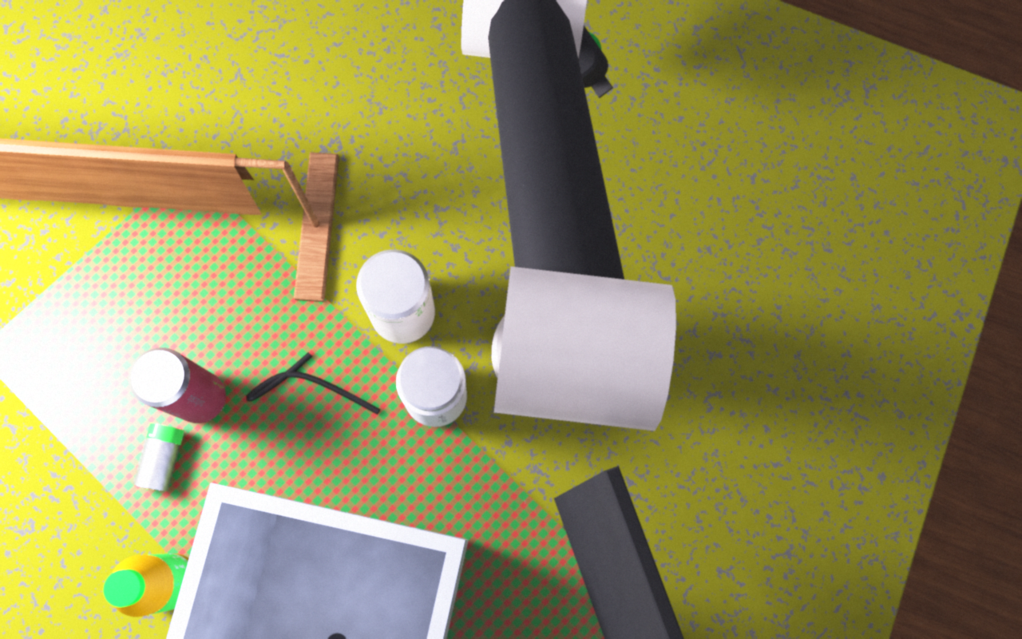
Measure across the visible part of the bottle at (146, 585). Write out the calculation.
Real size: about 5.0 cm
Edge pixels: (145, 554), (148, 614)
Apparent size = sqrt((148 - 145)^2 + (614 - 554)^2) = 60 px
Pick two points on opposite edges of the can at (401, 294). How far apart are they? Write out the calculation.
Real size: about 6.3 cm
Edge pixels: (364, 307), (430, 285)
Apparent size = sqrt((430 - 364)^2 + (307 - 285)^2) = 70 px
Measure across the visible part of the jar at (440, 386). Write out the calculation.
Real size: about 6.1 cm
Edge pixels: (397, 386), (465, 386)
Apparent size = 465 - 397 = 68 px
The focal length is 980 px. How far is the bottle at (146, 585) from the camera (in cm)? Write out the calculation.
Depth = focal length * real size / apparent size = 980 * 5.0 / 60 = 81.7 cm
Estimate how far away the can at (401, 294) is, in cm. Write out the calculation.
Depth = focal length * real size / apparent size = 980 * 6.3 / 70 = 88.2 cm
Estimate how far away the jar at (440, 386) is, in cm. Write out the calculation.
Depth = focal length * real size / apparent size = 980 * 6.1 / 68 = 87.9 cm
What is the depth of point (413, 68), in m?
1.071
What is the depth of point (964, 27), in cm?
200.1
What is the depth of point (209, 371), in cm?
96.0
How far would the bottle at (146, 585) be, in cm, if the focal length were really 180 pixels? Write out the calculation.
Depth = focal length * real size / apparent size = 180 * 5.0 / 60 = 15.0 cm
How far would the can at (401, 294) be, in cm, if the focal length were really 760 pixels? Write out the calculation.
Depth = focal length * real size / apparent size = 760 * 6.3 / 70 = 68.4 cm
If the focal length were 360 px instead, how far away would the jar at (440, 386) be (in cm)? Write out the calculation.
Depth = focal length * real size / apparent size = 360 * 6.1 / 68 = 32.3 cm
